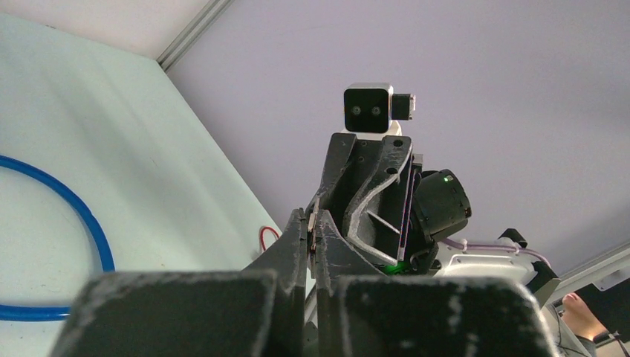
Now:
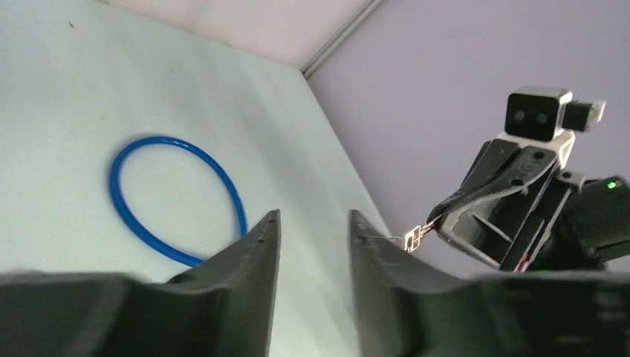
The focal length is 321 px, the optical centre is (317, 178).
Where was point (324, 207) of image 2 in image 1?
[203, 212]
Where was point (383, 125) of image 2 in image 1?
[256, 118]
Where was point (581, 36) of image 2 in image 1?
[415, 34]
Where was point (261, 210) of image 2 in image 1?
[125, 227]
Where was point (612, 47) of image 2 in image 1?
[437, 44]
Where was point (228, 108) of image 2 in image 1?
[61, 107]
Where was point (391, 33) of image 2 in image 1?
[254, 23]
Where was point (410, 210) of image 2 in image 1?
[293, 200]
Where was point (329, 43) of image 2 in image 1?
[186, 31]
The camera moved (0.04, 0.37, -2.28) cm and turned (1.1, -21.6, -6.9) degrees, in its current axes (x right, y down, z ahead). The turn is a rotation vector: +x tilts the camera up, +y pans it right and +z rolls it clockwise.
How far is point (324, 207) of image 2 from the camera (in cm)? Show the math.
In image 1: (203, 212)
Lens distortion: small
With the camera's turn undone = (203, 212) rotated by (-1.1, 21.6, 6.9) degrees = (325, 210)
Disparity in y = 210 - 207 = 3 px, too small to triangulate
Estimated depth ~ 66.5 cm
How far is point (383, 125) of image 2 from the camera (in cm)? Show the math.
In image 1: (256, 118)
Lens distortion: small
With the camera's turn undone = (256, 118) rotated by (-1.1, 21.6, 6.9) degrees = (386, 125)
Disparity in x = 386 - 383 = 3 px, too small to triangulate
Estimated depth ~ 85.8 cm
